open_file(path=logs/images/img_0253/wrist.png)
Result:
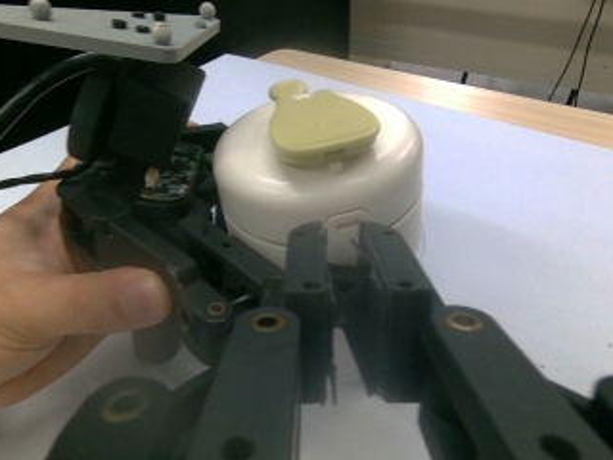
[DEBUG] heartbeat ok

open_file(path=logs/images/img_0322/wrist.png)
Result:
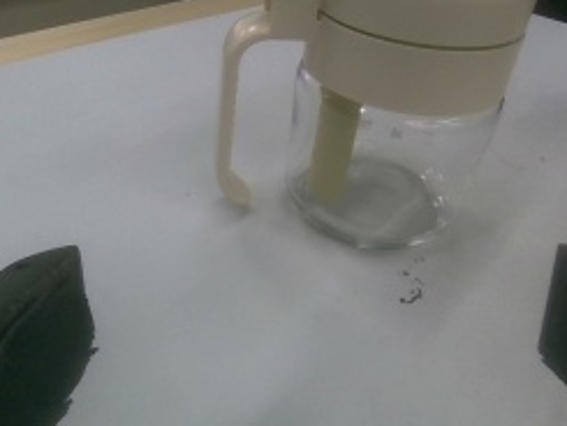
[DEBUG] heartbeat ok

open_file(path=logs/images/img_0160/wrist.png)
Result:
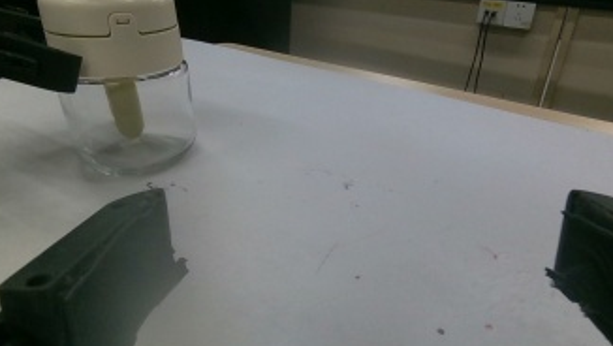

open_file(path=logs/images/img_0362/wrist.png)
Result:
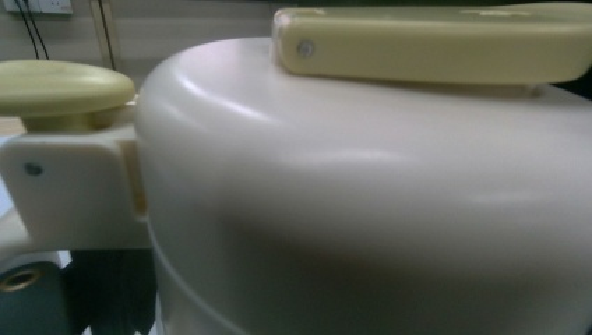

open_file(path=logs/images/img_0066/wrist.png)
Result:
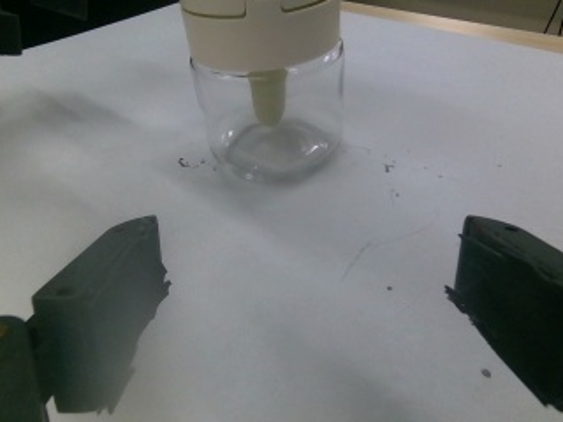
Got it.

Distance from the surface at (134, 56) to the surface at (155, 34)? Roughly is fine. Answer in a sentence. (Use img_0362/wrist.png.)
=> The actual distance between the surface at (155, 34) and the surface at (134, 56) is close to 128 mm.
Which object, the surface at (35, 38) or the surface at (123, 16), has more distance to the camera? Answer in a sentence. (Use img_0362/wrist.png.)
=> Of the surface at (35, 38) and the surface at (123, 16), the camera is farther from the surface at (123, 16).
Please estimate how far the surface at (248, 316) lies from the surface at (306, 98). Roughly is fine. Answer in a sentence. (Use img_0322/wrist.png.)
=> The vector from the surface at (248, 316) to the surface at (306, 98) has a length of 90 mm.
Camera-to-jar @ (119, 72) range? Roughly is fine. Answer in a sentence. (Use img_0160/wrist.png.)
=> The estimated depth of the jar @ (119, 72) from the camera is 251 mm.
